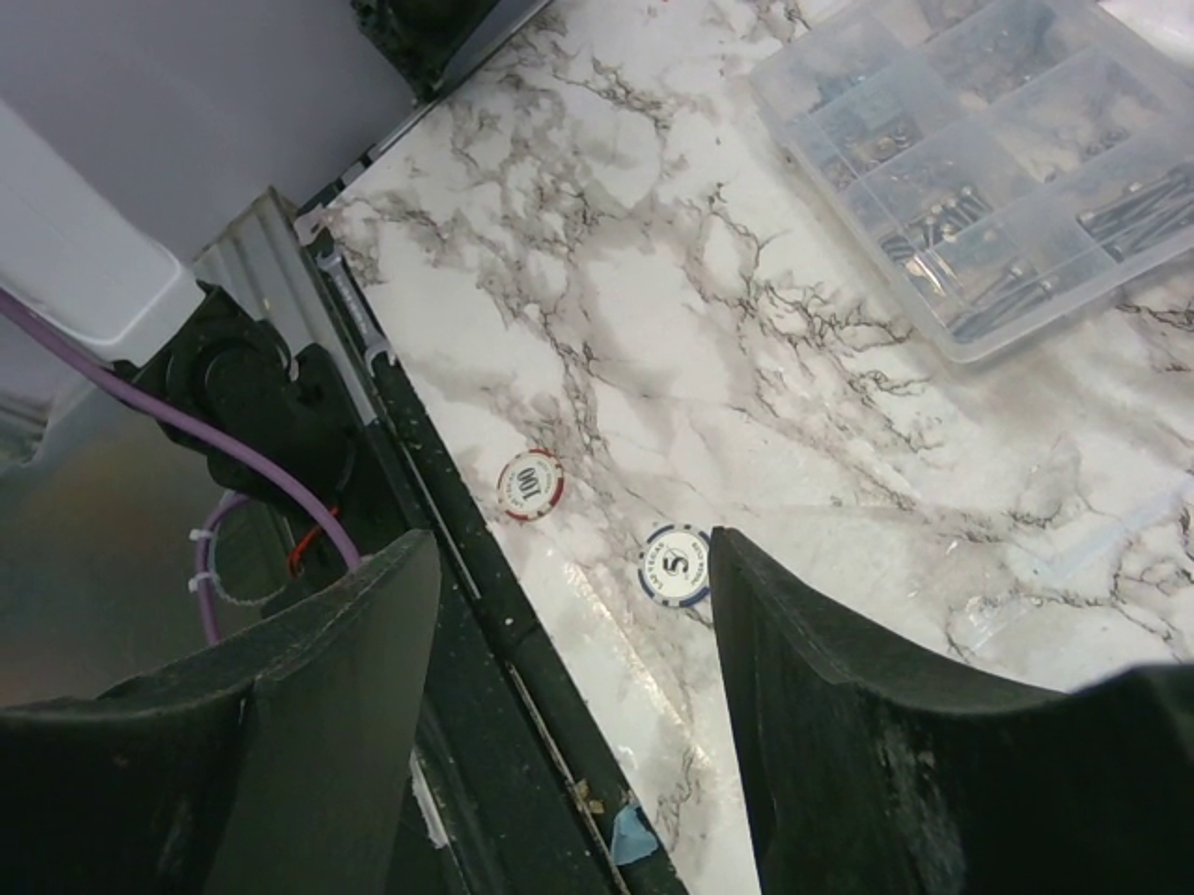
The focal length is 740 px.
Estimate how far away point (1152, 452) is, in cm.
28.5
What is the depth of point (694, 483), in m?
0.36
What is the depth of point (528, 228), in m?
0.47
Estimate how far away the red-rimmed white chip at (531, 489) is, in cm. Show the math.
Actual size ≈ 4.0 cm
Edge pixels: (531, 450), (531, 521)
Size in the image = 521 − 450 = 71 px
Depth = focal length × actual size / size in the image = 740 × 4.0 / 71 = 41.7 cm
